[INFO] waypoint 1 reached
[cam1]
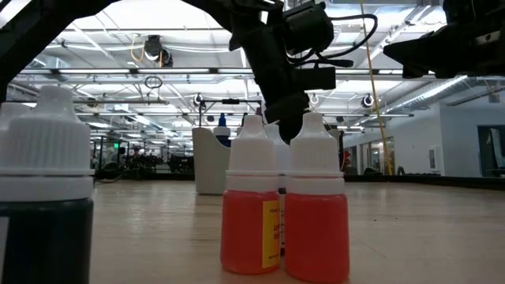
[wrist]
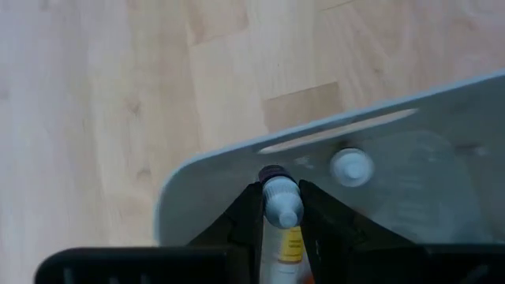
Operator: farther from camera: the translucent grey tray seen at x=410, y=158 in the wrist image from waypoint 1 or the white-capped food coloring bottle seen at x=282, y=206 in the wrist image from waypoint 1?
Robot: translucent grey tray
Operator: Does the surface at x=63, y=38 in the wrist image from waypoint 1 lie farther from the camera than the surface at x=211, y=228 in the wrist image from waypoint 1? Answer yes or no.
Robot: Yes.
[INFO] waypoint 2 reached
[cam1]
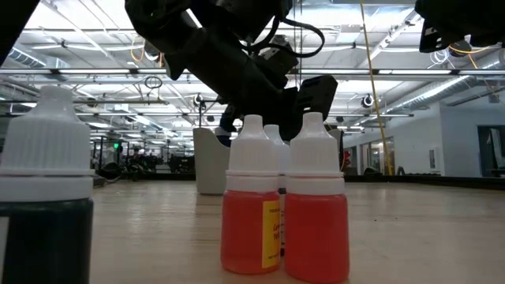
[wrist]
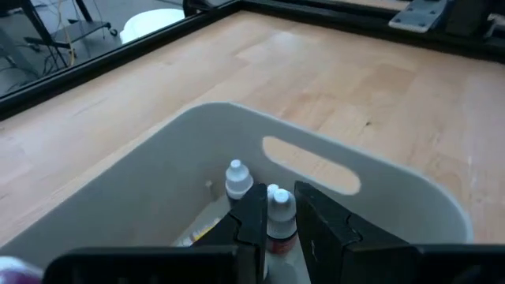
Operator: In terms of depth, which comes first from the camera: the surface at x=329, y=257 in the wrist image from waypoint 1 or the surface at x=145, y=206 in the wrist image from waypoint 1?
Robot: surface at x=329, y=257 in the wrist image from waypoint 1
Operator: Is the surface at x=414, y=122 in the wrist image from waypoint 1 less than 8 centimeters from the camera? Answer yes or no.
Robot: No.
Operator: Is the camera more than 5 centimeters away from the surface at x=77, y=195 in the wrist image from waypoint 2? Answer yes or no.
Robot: Yes.
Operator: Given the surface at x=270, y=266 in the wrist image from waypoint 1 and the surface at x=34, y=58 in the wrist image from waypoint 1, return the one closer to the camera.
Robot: surface at x=270, y=266 in the wrist image from waypoint 1
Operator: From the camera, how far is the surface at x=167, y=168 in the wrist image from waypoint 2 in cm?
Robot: 14.5
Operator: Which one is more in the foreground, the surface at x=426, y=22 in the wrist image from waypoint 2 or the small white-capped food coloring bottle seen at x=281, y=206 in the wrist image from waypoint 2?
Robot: small white-capped food coloring bottle seen at x=281, y=206 in the wrist image from waypoint 2
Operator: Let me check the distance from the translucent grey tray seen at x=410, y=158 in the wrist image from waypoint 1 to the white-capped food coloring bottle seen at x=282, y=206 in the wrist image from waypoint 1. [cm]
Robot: 8.9
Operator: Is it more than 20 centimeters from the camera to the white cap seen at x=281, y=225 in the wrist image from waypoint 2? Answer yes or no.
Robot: No.
